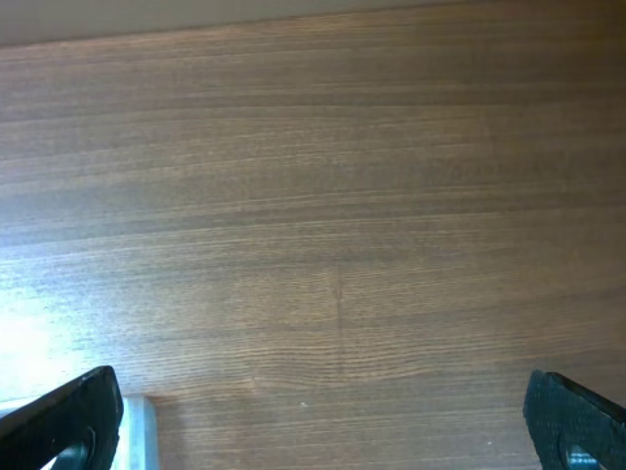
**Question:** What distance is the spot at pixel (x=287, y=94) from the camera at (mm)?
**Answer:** 444 millimetres

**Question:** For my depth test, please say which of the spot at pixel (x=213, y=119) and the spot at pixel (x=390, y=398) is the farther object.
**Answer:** the spot at pixel (x=213, y=119)

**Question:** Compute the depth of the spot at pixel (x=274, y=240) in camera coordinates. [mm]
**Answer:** 396 millimetres

